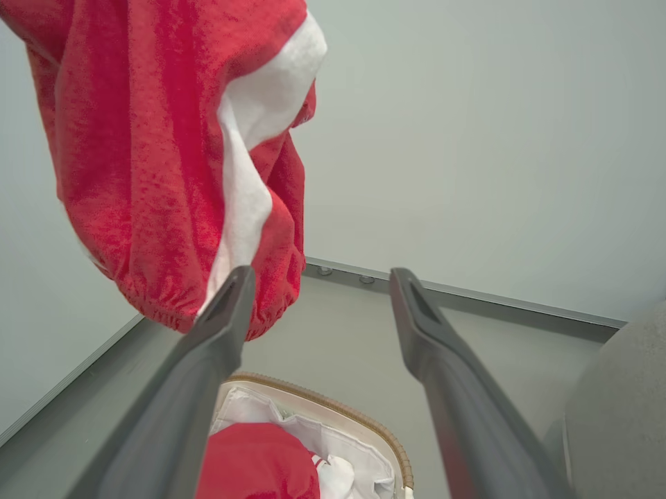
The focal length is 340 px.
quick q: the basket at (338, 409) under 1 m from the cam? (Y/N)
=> Y
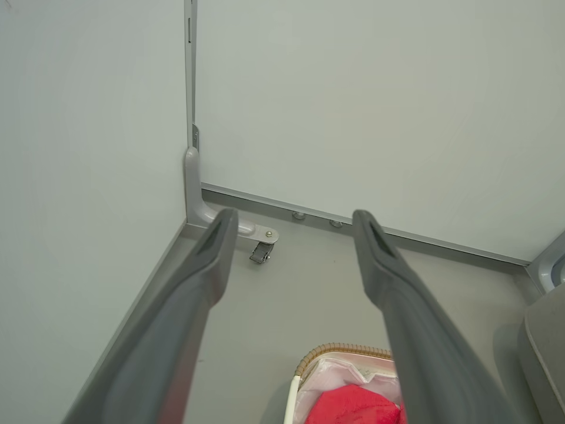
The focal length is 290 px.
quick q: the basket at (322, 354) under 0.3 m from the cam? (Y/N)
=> N
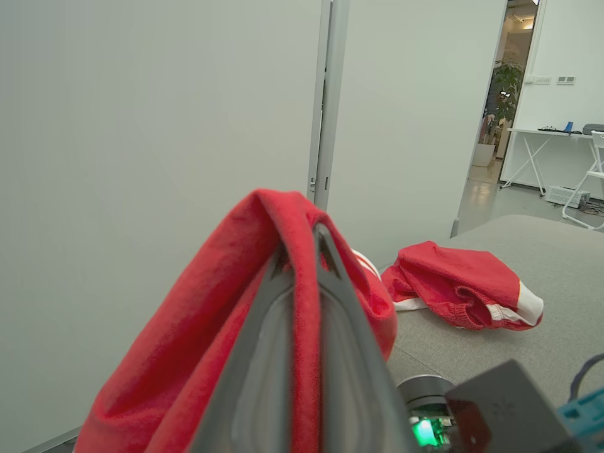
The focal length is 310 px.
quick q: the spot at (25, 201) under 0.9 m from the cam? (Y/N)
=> Y
